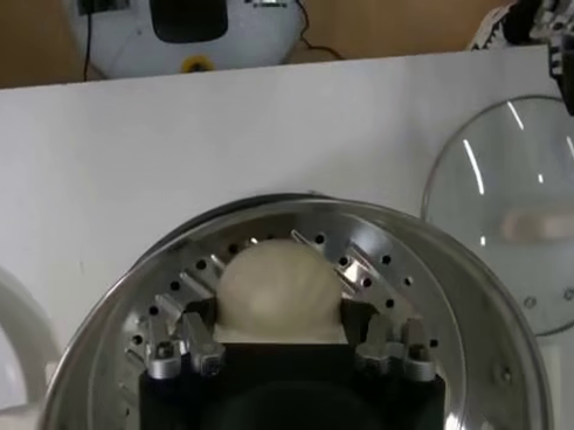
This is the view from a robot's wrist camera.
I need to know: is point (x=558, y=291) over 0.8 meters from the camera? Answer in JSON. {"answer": false}
